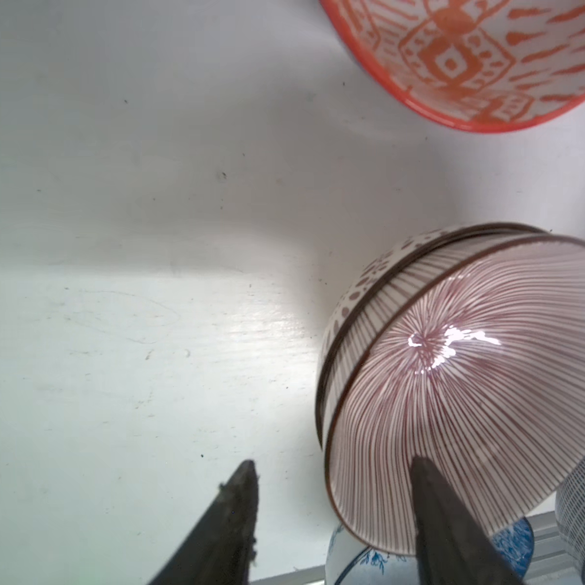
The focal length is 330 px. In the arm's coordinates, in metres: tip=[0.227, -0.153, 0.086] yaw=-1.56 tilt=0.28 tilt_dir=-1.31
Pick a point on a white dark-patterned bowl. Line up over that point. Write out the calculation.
White dark-patterned bowl: pixel (476, 368)
Where the gripper would land: (338, 472)
Offset right in the image ≈ 0.077 m
Offset up in the image ≈ -0.008 m, ignoring height (the point only appears above the landing spot because of the viewpoint)
Image right, in the arm's axes = (cos(yaw), sin(yaw)) = (cos(-1.56), sin(-1.56)) = (0.011, -1.000)
Image up, in the arm's axes = (-sin(yaw), cos(yaw)) = (1.000, 0.011)
Move = offset right * image right + offset up * image up = 0.077 * (0.011, -1.000) + (-0.008) * (1.000, 0.011) = (-0.007, -0.077) m
Target = tip + move = (0.227, -0.153) + (-0.007, -0.077) = (0.220, -0.230) m
Length of the move = sqrt((-0.007)^2 + (-0.077)^2) = 0.077 m
Lined up before the move (within 0.02 m)? 0.077 >= 0.02, so no
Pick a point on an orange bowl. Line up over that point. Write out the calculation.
Orange bowl: pixel (492, 66)
Where the gripper would land: (338, 472)
Offset right in the image ≈ 0.071 m
Offset up in the image ≈ 0.106 m
Image right, in the arm's axes = (cos(yaw), sin(yaw)) = (cos(-1.56), sin(-1.56)) = (0.011, -1.000)
Image up, in the arm's axes = (-sin(yaw), cos(yaw)) = (1.000, 0.011)
Move = offset right * image right + offset up * image up = 0.071 * (0.011, -1.000) + 0.106 * (1.000, 0.011) = (0.107, -0.070) m
Target = tip + move = (0.227, -0.153) + (0.107, -0.070) = (0.334, -0.223) m
Length of the move = sqrt(0.107^2 + (-0.070)^2) = 0.128 m
Lined up before the move (within 0.02 m)? 0.128 >= 0.02, so no
